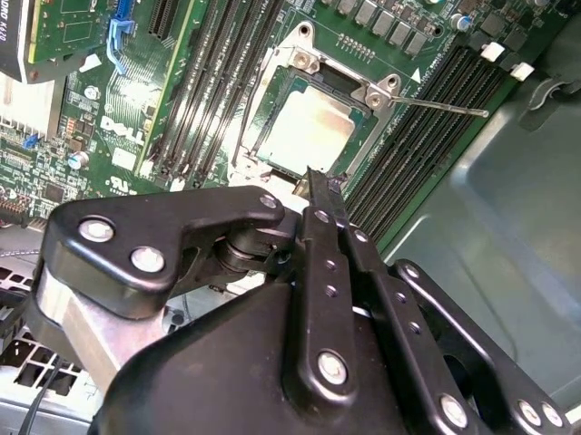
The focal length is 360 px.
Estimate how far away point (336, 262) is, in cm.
9.6
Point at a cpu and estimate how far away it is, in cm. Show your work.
Location: (309, 126)
Opposite edges: (289, 169), (330, 97)
Span in pixels = √((330 - 289)² + (169 - 97)²) = 83 px
Real span ≈ 4.8 cm
Depth = focal length · real span / span in pixels = 360 · 4.8 / 83 = 20.8 cm
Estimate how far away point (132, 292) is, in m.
0.064
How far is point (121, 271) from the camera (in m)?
0.064
